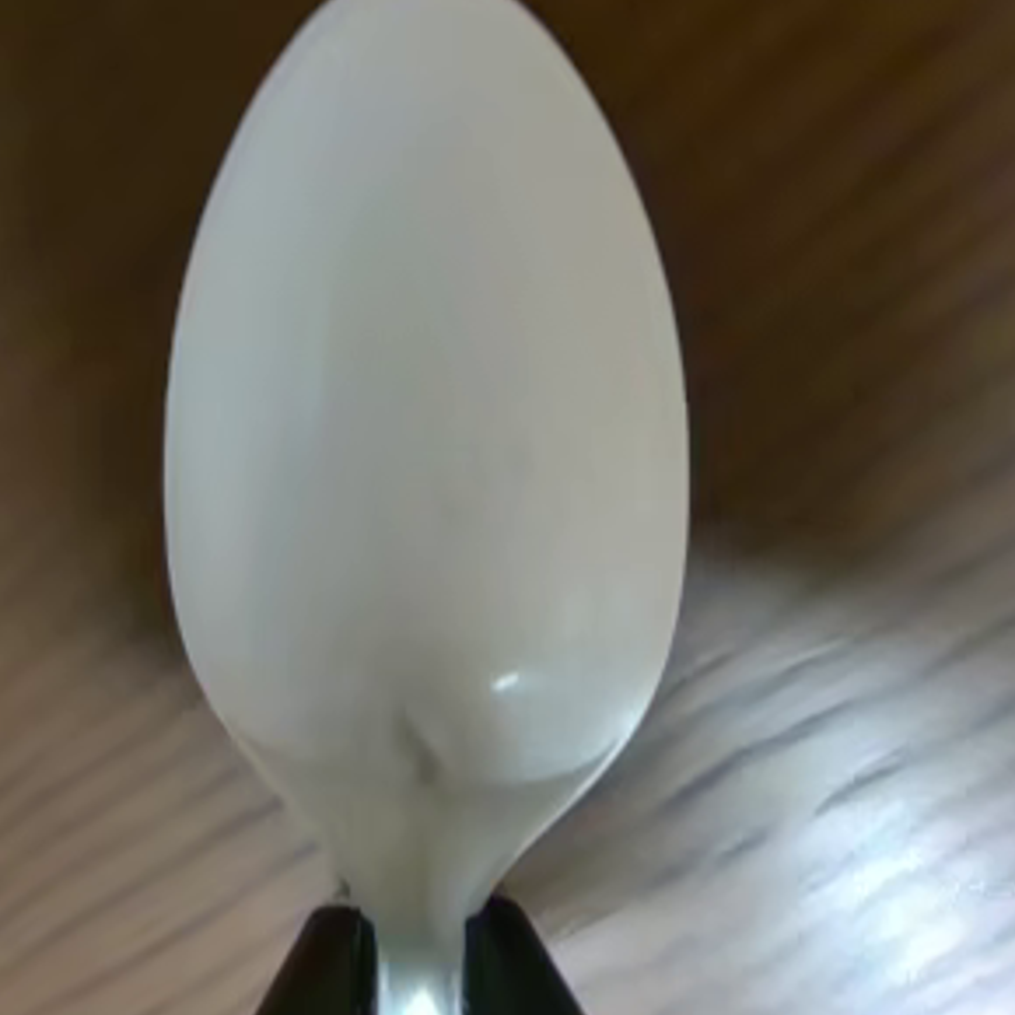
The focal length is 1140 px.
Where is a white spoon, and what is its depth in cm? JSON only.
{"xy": [425, 414], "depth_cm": 8.1}
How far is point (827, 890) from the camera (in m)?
0.095
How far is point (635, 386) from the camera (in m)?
0.080
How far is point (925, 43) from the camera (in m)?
0.070
